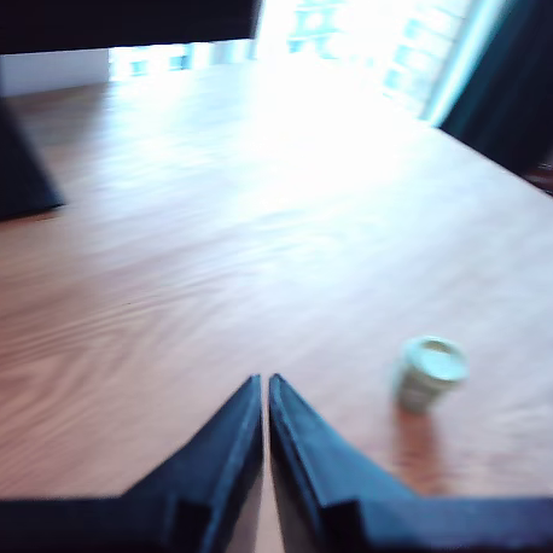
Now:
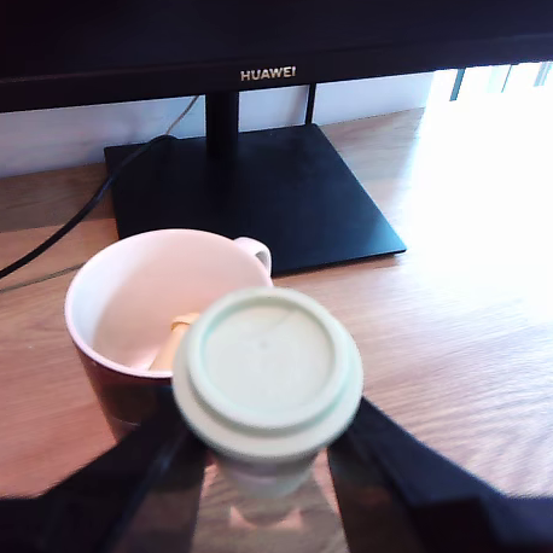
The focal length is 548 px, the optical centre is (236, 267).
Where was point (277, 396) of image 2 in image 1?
out of view
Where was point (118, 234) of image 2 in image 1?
out of view
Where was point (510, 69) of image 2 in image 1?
[184, 51]
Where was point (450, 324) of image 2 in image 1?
[91, 258]
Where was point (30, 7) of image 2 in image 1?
out of view
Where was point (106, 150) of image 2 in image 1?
out of view
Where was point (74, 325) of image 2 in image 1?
out of view
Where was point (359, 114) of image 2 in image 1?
[47, 87]
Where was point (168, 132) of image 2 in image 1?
out of view
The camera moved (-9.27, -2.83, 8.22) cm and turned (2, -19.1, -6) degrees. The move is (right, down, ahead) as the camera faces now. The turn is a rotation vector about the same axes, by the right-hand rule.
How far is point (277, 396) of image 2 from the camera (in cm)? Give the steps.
In image 1: out of view, so can't triangulate
Estimated depth ≈ 9.3 cm
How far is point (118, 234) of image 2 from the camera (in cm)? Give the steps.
In image 1: out of view, so can't triangulate
Estimated depth ≈ 36.8 cm
